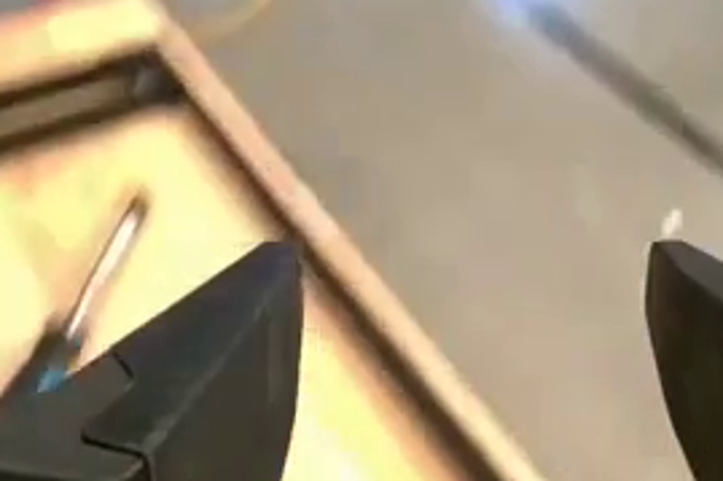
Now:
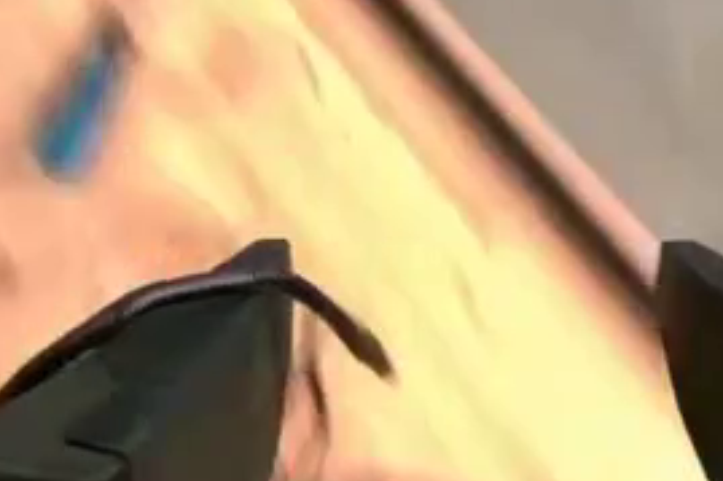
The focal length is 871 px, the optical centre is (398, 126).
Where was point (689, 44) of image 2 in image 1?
hidden
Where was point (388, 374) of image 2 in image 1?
out of view
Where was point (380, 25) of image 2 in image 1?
[342, 332]
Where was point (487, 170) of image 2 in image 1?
out of view
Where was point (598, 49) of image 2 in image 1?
[580, 325]
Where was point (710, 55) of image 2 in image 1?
hidden
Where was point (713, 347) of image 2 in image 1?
on the gripper
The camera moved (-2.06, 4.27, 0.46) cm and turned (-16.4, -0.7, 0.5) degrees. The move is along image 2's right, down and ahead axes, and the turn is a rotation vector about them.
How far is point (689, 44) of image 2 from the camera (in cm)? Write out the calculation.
Match in image 1: hidden, so can't triangulate
Depth ≈ 175.6 cm
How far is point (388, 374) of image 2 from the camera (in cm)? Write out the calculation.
Match in image 1: out of view, so can't triangulate
Depth ≈ 54.0 cm
